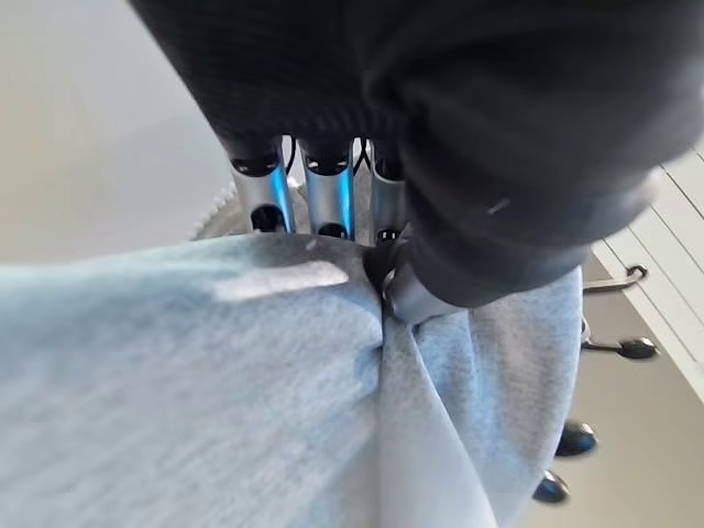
Given the spot at pixel (61, 380) and the spot at pixel (520, 476), return the one farther from the camera. Use a full sentence. Answer: Between the spot at pixel (61, 380) and the spot at pixel (520, 476), the more distant from the lens is the spot at pixel (520, 476).
What's the z-distance of the spot at pixel (166, 354) from the camera? In centimeters, please. Use a full sentence. Answer: Along the camera's viewing axis, the spot at pixel (166, 354) is 8.5 centimeters out.
Would you say the spot at pixel (367, 209) sits under 40 centimeters away from the camera? Answer: Yes
What distance is the spot at pixel (130, 271) from the camera at? In centimeters, please. Use a full sentence. Answer: From the look of it, the spot at pixel (130, 271) is 8.5 centimeters from the camera.
Estimate the distance between the camera and the spot at pixel (11, 353). In centimeters, please. Use a full sentence. Answer: From where the picture was taken, the spot at pixel (11, 353) is about 7.1 centimeters away.
How distant is the spot at pixel (520, 476) from the spot at pixel (61, 380)? In centimeters, please. Use a full sentence. Answer: The spot at pixel (61, 380) and the spot at pixel (520, 476) are 14.2 centimeters apart.
At what distance from the camera does the spot at pixel (75, 286) appear? In centimeters, please. Use a full sentence. Answer: From the look of it, the spot at pixel (75, 286) is 7.9 centimeters from the camera.
